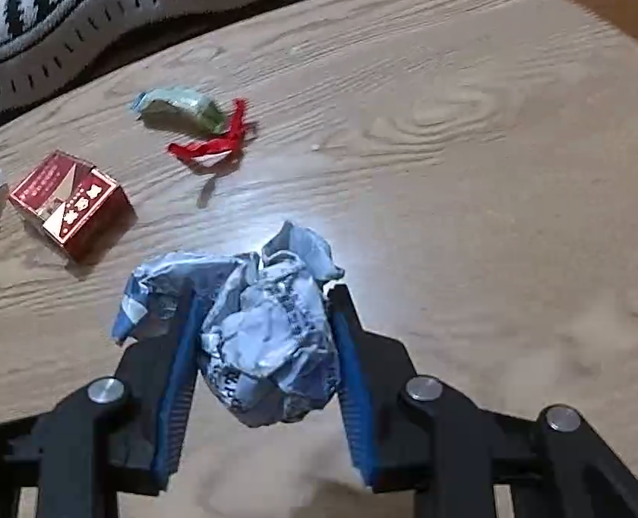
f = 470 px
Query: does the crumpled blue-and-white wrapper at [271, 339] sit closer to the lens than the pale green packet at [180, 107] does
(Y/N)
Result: Y
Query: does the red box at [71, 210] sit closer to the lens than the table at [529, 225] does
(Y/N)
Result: N
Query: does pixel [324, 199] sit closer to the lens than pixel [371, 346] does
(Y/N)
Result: N
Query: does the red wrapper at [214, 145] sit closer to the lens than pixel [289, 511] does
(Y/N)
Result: N
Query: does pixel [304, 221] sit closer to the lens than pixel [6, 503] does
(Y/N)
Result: N
